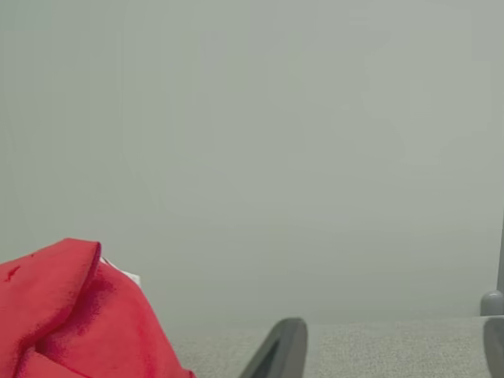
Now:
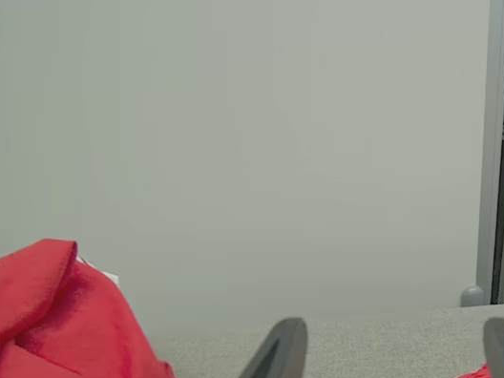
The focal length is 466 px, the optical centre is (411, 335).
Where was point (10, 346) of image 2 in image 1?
[30, 352]
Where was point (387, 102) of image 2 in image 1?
[414, 101]
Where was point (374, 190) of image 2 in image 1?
[398, 191]
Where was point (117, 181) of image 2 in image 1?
[137, 176]
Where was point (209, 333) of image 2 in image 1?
[231, 337]
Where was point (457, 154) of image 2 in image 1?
[484, 156]
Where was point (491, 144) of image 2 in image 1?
out of view
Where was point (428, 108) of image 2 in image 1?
[455, 108]
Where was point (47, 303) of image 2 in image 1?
[69, 306]
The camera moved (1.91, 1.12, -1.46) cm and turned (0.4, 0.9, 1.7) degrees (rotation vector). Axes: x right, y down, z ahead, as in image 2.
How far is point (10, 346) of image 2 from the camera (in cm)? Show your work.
In image 1: (30, 352)
Lens distortion: too large to triangulate
Depth by eye ≈ 26.0 cm
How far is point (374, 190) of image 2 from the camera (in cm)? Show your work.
In image 1: (398, 191)
Lens distortion: small
Without the rotation = (398, 191) rotated by (-0.4, -0.9, -1.7) degrees = (386, 195)
Parallax in x = 386 − 374 = 12 px
Pixels from centre = 386 − 411 = -25 px
Depth = (focal length × move right − pixels from centre × move ahead) ÷ parallax = (466 × 1.91 − (-25) × (-1.46)) ÷ 12 = (890.06 − 36.5) ÷ 12 = 853.56 ÷ 12 = 71.1 cm
